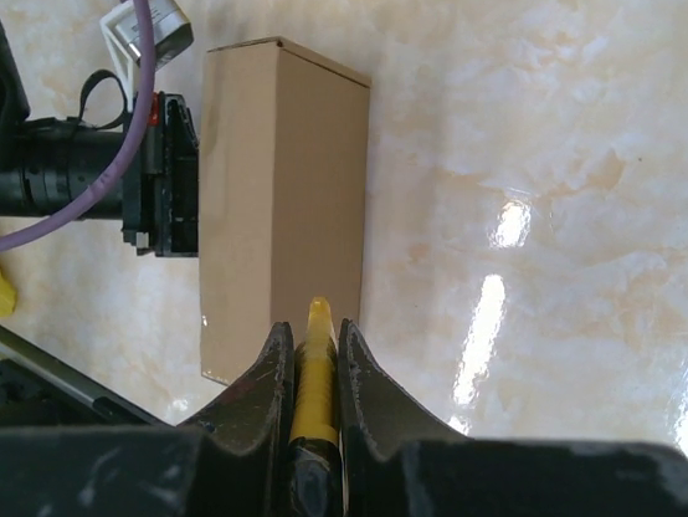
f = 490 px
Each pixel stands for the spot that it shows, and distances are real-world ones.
Operator: what is distance between point (400,73) and point (88,341)
Answer in a sentence.
Robot: From point (400,73) to point (88,341) it is 380 millimetres.
Operator: From the camera, how far is point (88,341)? Answer in a sentence.
Robot: Relative to the camera, point (88,341) sits at a depth of 465 millimetres.
Operator: the depth at point (400,73)? Answer in a sentence.
Robot: From the look of it, point (400,73) is 302 millimetres from the camera.
Operator: Which one is more in the foreground, point (576,138) or point (119,402)? Answer in a sentence.
Robot: Comparing point (576,138) and point (119,402), the smaller distance from the camera belongs to point (576,138).
Operator: How far does the camera sit from point (612,241)? Answer in a sentence.
Robot: The camera is separated from point (612,241) by 258 millimetres.
Operator: Tell me whether point (97,382) is closer to the camera than point (686,11).
Robot: No.
